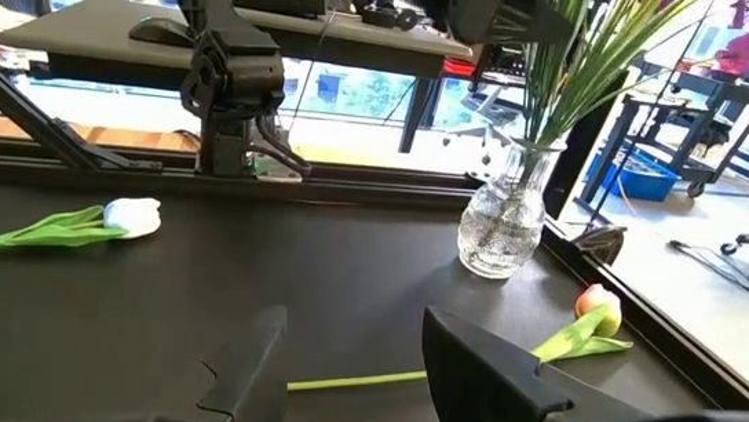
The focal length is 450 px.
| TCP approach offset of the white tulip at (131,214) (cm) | 27 |
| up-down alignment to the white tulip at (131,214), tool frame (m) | 0.05 down |
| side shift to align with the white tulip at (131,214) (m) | 0.18 to the left |
